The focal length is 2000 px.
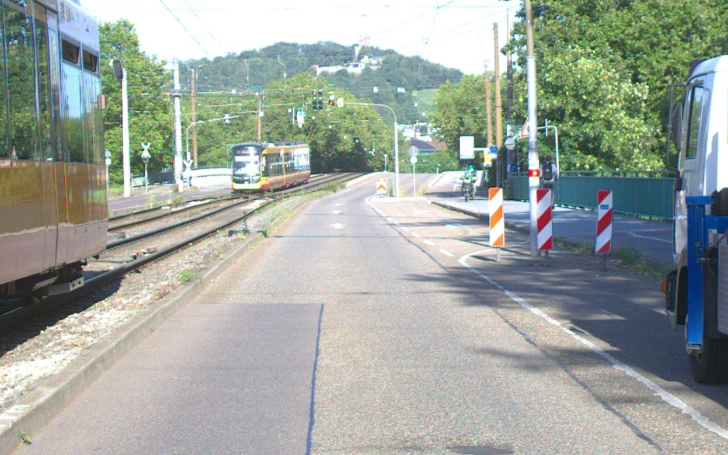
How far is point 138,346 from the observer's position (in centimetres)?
1671

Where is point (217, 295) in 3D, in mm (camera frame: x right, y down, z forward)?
(-1813, 836, 24754)

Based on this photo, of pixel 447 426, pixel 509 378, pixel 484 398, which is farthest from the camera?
pixel 509 378

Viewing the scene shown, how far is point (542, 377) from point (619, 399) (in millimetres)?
1480

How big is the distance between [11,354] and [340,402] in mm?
4592

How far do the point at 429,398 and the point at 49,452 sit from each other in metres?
3.44

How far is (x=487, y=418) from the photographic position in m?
12.5

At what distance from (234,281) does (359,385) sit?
13.1 metres

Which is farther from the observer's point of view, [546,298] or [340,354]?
[546,298]

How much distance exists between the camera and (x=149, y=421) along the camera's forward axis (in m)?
12.2

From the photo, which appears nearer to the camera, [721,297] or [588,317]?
[721,297]

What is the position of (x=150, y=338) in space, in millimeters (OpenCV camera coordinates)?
(-1881, 969, 17622)

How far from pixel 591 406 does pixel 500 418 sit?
41.6 inches

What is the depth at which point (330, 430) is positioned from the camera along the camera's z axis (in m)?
11.9

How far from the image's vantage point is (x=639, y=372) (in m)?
15.4

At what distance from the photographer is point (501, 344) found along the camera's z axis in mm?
17768

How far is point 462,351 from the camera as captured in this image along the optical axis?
17113 millimetres

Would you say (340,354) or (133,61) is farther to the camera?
(133,61)

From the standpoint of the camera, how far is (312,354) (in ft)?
54.9

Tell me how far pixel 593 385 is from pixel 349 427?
3.02m

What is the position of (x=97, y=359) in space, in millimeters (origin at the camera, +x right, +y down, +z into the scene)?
(-1962, 963, 14745)

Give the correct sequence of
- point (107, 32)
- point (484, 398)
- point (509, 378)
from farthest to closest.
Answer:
point (107, 32), point (509, 378), point (484, 398)

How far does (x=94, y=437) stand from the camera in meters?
11.5
